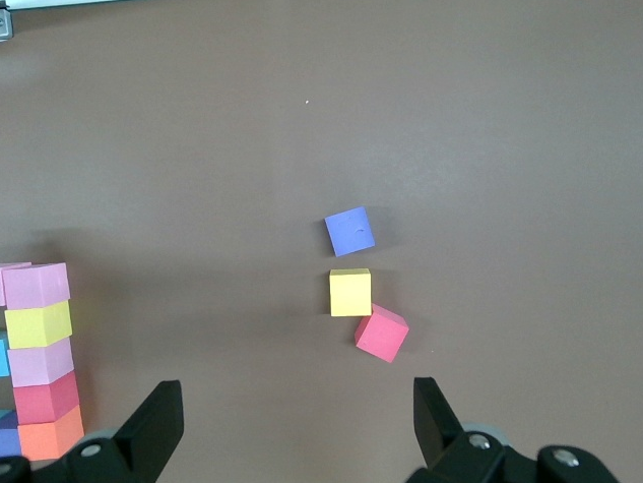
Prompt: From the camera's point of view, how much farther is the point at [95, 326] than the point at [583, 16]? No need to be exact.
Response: 4 inches.

